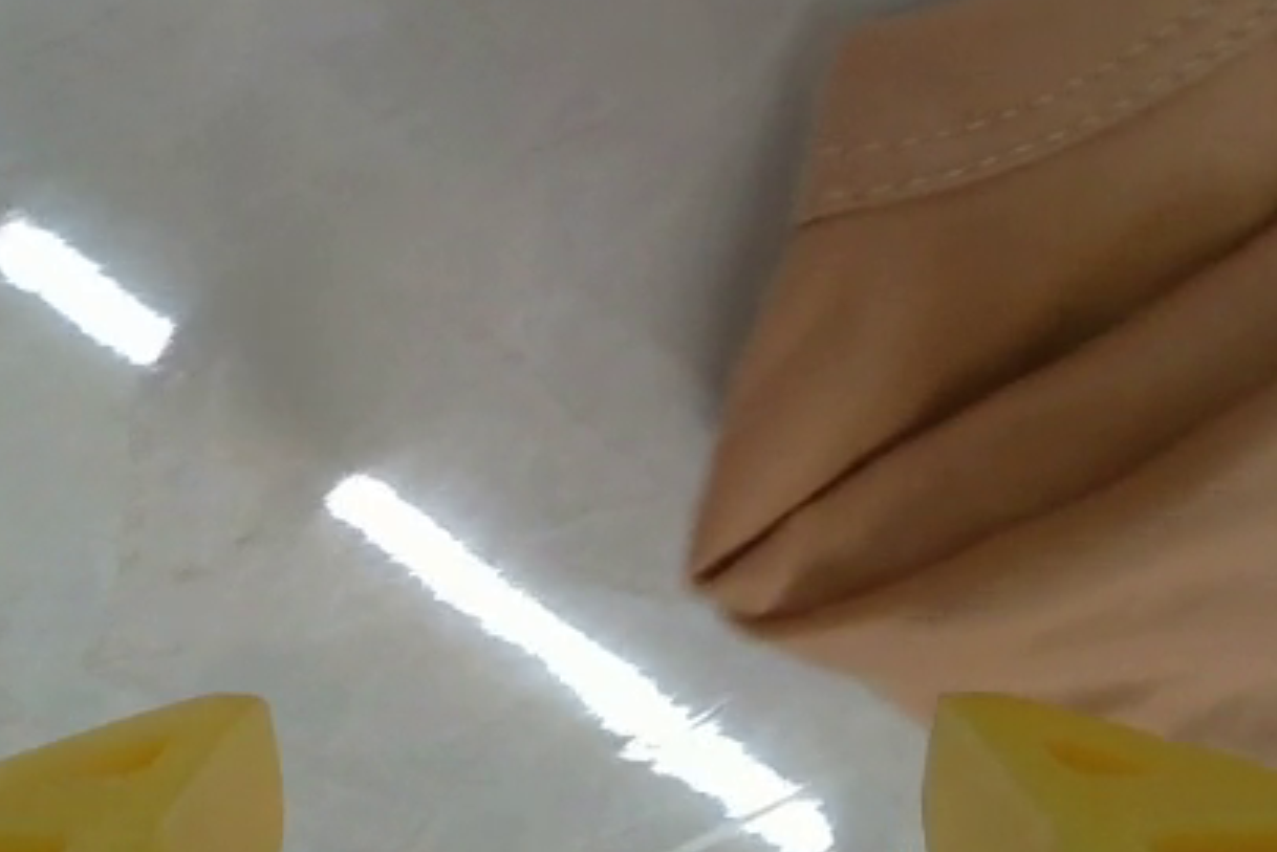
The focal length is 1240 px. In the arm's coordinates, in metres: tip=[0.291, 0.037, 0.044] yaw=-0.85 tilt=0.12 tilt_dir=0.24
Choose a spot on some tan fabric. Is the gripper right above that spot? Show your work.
Tan fabric: pixel (1171, 400)
Where the gripper would land: (583, 566)
Gap right in the image ≈ 0.053 m
Gap up in the image ≈ 0.018 m
Image right, in the arm's axes = (cos(yaw), sin(yaw)) = (cos(-0.85), sin(-0.85)) = (0.660, -0.751)
Image up, in the arm's axes = (-sin(yaw), cos(yaw)) = (0.751, 0.660)
Move = gap right * image right + gap up * image up = 0.053 * (0.660, -0.751) + 0.018 * (0.751, 0.660) = (0.048, -0.028) m
New position = tip + move = (0.291, 0.037) + (0.048, -0.028) = (0.339, 0.009) m
Distance to move = sqrt(0.048^2 + (-0.028)^2) = 0.056 m
Lined up (within 0.02 m)? 0.056 >= 0.02, so no
